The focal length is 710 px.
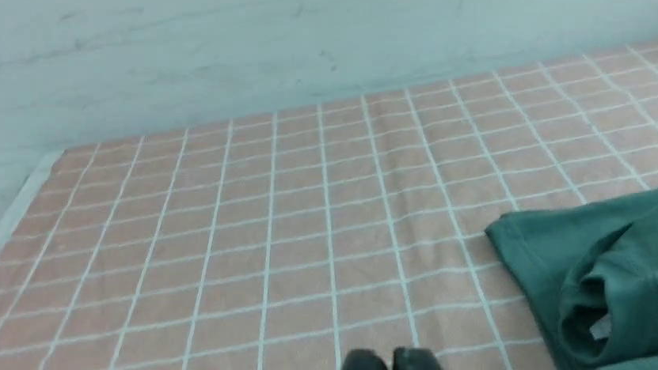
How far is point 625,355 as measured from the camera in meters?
0.328

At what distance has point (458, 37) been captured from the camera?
2.474 feet

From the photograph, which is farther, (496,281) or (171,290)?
(171,290)

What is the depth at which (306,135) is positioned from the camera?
0.707 metres

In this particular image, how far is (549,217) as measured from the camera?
0.480 m

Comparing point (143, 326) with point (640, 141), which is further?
point (640, 141)

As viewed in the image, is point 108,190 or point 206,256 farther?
point 108,190

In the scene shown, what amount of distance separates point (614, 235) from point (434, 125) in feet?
0.903

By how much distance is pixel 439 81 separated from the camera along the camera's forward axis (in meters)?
0.757

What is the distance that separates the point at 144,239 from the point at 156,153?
0.171 meters

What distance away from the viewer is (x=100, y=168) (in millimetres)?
732

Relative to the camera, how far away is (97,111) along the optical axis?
2.582 ft

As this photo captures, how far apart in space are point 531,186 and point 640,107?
0.159 metres

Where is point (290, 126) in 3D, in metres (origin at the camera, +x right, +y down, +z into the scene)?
(-0.038, -0.059, 0.730)

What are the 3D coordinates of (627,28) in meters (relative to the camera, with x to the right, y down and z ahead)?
(0.317, -0.166, 0.753)

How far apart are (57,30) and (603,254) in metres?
0.577

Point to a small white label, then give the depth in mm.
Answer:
(599, 327), 350 mm

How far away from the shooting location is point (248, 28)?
29.31 inches
